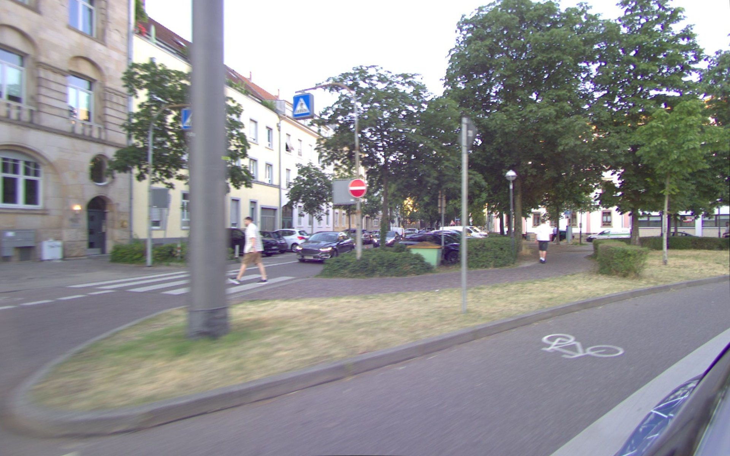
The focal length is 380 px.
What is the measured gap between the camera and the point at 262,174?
32.9 metres

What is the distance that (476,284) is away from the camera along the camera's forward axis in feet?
31.3

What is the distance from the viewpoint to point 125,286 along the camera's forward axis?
9632 mm

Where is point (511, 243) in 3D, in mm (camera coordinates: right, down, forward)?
(5716, 730, 14262)

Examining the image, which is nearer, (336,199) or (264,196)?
(336,199)

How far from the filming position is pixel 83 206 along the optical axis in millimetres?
17862

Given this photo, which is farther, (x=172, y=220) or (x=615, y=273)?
(x=172, y=220)

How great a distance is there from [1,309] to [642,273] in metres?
14.2

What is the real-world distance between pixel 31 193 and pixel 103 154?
12.1 ft

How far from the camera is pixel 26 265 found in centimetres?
1482

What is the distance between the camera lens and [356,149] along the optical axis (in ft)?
51.1

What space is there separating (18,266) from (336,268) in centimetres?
1227

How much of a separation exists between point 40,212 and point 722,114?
3401 centimetres

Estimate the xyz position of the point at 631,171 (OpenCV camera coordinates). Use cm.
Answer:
(1274, -235, 1770)

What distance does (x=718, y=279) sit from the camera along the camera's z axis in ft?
33.1

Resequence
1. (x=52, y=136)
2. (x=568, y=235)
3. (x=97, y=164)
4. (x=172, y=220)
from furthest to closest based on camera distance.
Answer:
1. (x=568, y=235)
2. (x=172, y=220)
3. (x=97, y=164)
4. (x=52, y=136)

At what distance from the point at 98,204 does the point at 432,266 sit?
18.5 m

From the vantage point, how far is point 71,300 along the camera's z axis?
7875 mm

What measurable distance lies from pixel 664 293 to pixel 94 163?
25126mm

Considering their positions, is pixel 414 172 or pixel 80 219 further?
pixel 80 219

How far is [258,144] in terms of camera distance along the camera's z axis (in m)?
32.2

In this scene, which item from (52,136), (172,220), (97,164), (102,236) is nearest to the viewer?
(52,136)

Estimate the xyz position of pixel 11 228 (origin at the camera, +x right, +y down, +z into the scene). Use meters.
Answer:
(-14.14, 0.17, 15.30)
